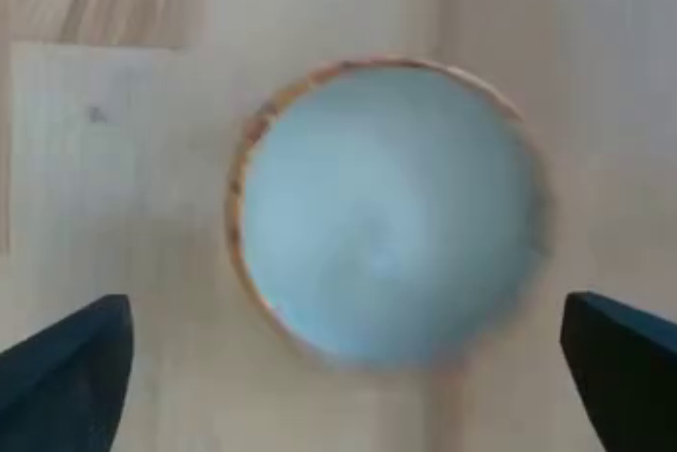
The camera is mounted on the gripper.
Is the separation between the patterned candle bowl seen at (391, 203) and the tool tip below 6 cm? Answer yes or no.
yes
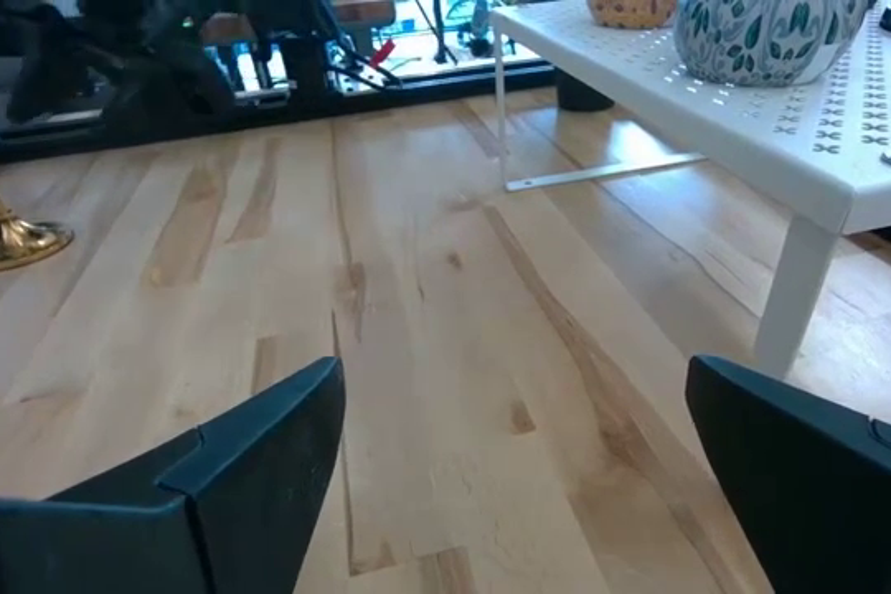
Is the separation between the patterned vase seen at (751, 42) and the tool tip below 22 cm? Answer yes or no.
yes
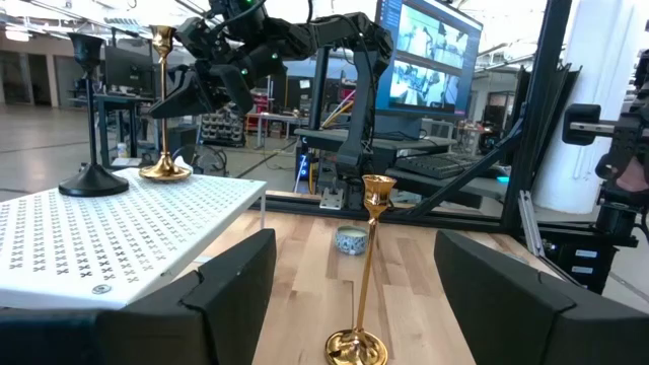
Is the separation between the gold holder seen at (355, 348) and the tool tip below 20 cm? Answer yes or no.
no
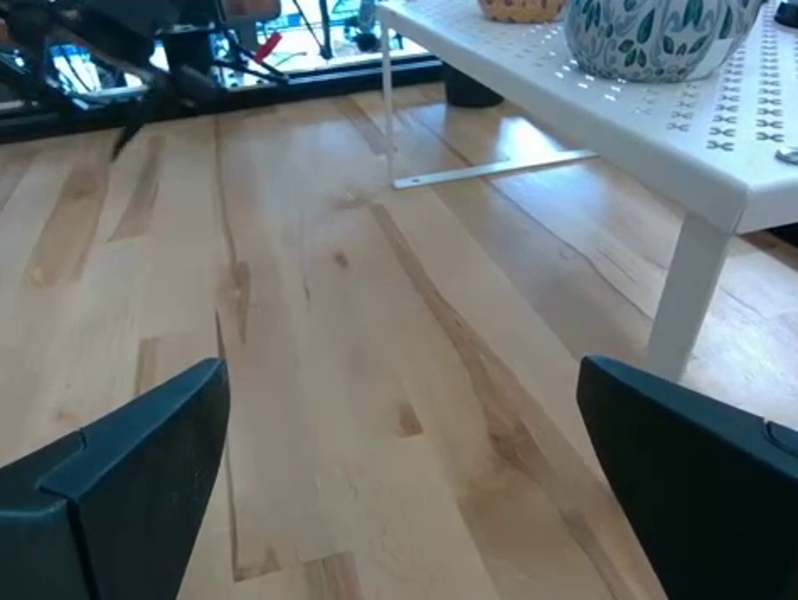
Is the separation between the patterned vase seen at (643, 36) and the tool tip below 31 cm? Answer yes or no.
yes
